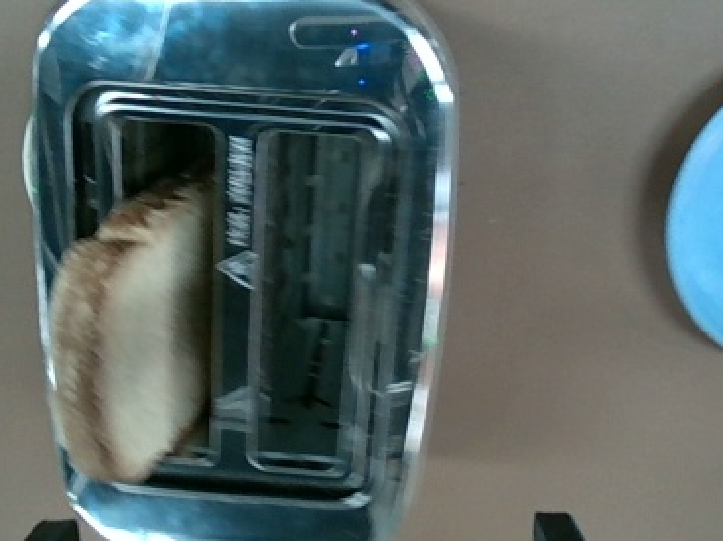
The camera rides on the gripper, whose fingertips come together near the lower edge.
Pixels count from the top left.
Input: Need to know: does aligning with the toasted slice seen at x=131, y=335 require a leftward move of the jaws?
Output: yes
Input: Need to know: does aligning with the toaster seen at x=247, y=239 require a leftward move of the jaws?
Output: yes
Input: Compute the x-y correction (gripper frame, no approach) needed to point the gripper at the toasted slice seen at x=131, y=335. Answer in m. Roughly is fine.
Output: It's 0.07 m left and 0.02 m up.
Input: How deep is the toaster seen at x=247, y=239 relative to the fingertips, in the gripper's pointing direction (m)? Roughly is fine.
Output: 0.12 m from the fingertips.
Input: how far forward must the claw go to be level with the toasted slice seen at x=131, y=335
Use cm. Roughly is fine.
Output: 10 cm in the pointing direction.
